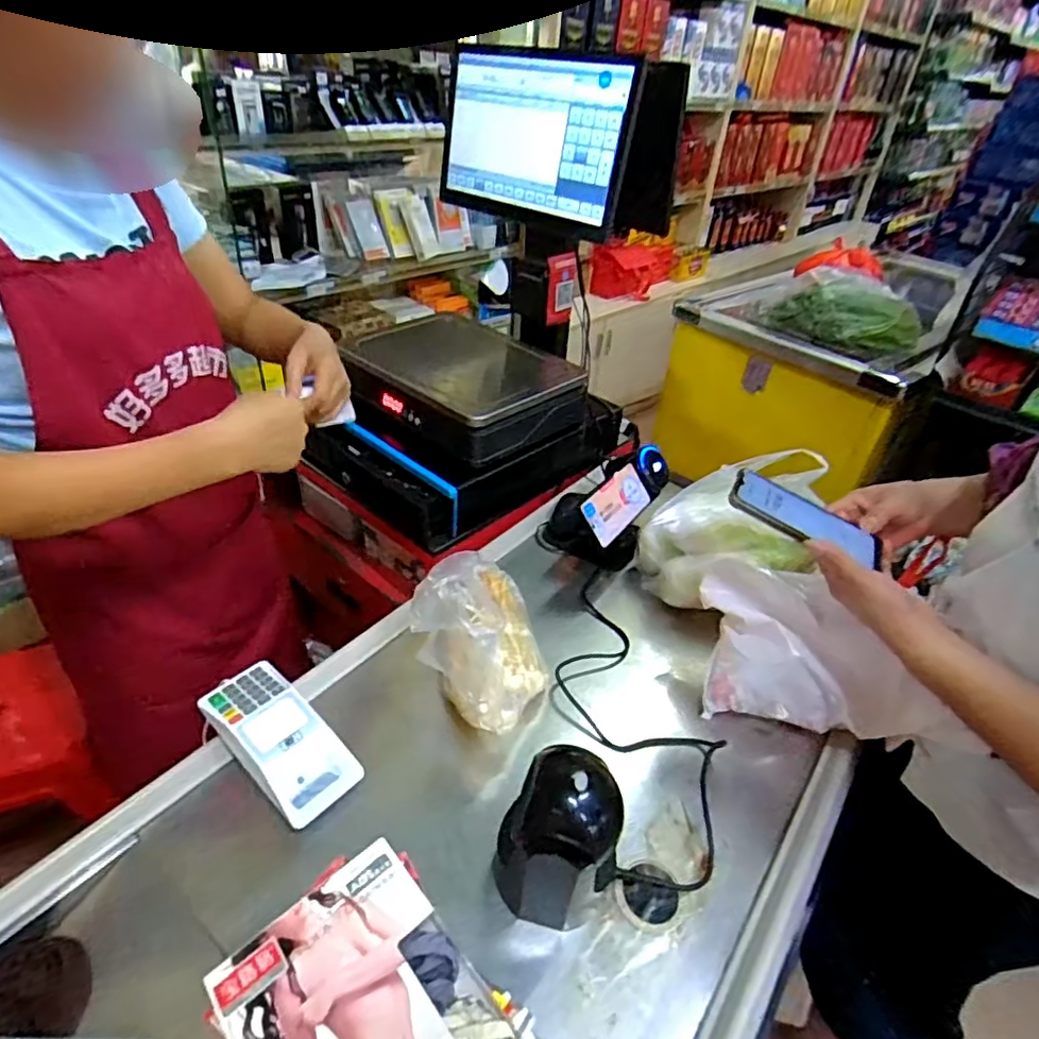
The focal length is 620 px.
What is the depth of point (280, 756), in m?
0.613
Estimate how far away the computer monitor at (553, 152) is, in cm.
96.1
